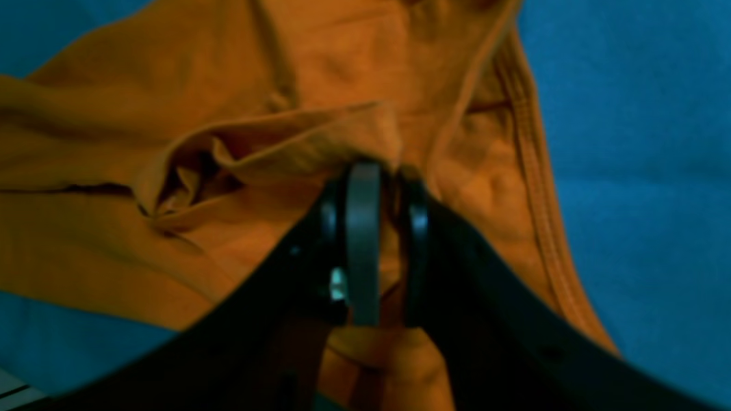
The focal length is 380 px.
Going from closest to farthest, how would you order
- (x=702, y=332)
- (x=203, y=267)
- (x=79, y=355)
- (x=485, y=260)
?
1. (x=485, y=260)
2. (x=702, y=332)
3. (x=203, y=267)
4. (x=79, y=355)

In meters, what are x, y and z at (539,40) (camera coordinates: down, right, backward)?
(-0.060, 0.064, -0.135)

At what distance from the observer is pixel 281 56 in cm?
14.7

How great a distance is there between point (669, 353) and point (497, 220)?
0.236ft

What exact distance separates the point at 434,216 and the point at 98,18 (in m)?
0.255

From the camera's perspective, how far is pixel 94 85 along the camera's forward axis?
205mm

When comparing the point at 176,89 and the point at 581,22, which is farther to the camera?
the point at 176,89

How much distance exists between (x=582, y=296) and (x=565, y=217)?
0.092ft

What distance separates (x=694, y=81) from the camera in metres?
0.117

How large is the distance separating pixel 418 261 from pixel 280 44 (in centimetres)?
10.6

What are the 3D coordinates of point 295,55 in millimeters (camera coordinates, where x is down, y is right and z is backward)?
(-56, -26, -143)

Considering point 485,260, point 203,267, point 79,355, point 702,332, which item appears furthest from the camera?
point 79,355

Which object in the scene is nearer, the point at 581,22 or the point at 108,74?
the point at 581,22

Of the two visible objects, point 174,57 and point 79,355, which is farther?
point 79,355

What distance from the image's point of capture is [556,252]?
12.9 centimetres

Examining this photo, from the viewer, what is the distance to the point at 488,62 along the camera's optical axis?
123 millimetres

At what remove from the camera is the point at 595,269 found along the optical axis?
12.7 cm

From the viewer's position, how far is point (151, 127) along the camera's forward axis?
0.572ft

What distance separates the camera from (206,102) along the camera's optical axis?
16.7 centimetres

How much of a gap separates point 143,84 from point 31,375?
225mm

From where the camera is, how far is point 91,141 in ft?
0.635

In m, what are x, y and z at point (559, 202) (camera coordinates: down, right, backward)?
(-0.001, 0.070, -0.132)

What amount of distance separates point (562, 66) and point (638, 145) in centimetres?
3.8
